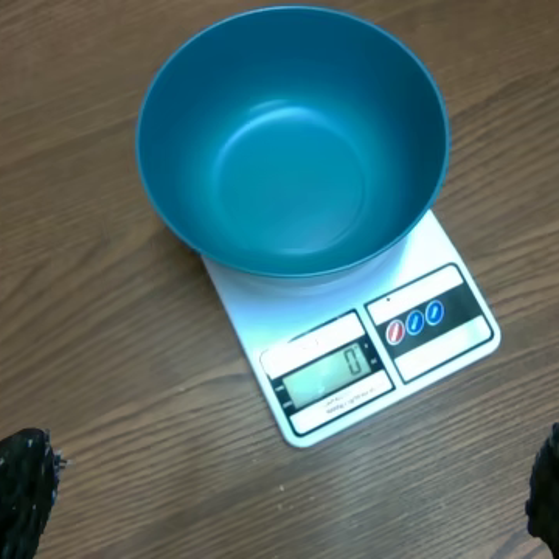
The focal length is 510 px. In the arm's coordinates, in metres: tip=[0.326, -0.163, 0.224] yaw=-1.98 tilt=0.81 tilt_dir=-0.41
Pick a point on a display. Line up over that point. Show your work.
Display: pixel (339, 367)
Where the gripper would land: (297, 465)
Gap right in the picture ≈ 0.026 m
Gap up in the picture ≈ 0.058 m
Picture right, in the arm's axes = (cos(yaw), sin(yaw)) = (cos(-1.98), sin(-1.98)) = (-0.398, -0.917)
Picture up, in the arm's axes = (-sin(yaw), cos(yaw)) = (0.917, -0.398)
Move = gap right * picture right + gap up * picture up = 0.026 * (-0.398, -0.917) + 0.058 * (0.917, -0.398) = (0.043, -0.047) m
Goal = tip + move = (0.326, -0.163) + (0.043, -0.047) = (0.369, -0.210) m
Distance to move = sqrt(0.043^2 + (-0.047)^2) = 0.064 m
Lined up before the move (within 0.02 m)? 0.064 >= 0.02, so no
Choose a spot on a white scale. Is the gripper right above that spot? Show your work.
White scale: pixel (356, 334)
Where the gripper would land: (297, 465)
Gap right in the picture ≈ 0.037 m
Gap up in the picture ≈ 0.079 m
Picture right, in the arm's axes = (cos(yaw), sin(yaw)) = (cos(-1.98), sin(-1.98)) = (-0.398, -0.917)
Picture up, in the arm's axes = (-sin(yaw), cos(yaw)) = (0.917, -0.398)
Move = gap right * picture right + gap up * picture up = 0.037 * (-0.398, -0.917) + 0.079 * (0.917, -0.398) = (0.058, -0.065) m
Goal = tip + move = (0.326, -0.163) + (0.058, -0.065) = (0.384, -0.228) m
Distance to move = sqrt(0.058^2 + (-0.065)^2) = 0.087 m
Lined up (within 0.02 m)? 0.087 >= 0.02, so no
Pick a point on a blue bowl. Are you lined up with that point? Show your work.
Blue bowl: pixel (294, 138)
Where the gripper would land: (297, 465)
Gap right in the picture ≈ -0.005 m
Gap up in the picture ≈ 0.206 m
Picture right, in the arm's axes = (cos(yaw), sin(yaw)) = (cos(-1.98), sin(-1.98)) = (-0.398, -0.917)
Picture up, in the arm's axes = (-sin(yaw), cos(yaw)) = (0.917, -0.398)
Move = gap right * picture right + gap up * picture up = -0.005 * (-0.398, -0.917) + 0.206 * (0.917, -0.398) = (0.191, -0.077) m
Goal = tip + move = (0.326, -0.163) + (0.191, -0.077) = (0.517, -0.240) m
Distance to move = sqrt(0.191^2 + (-0.077)^2) = 0.206 m
Lined up (within 0.02 m)? 0.206 >= 0.02, so no
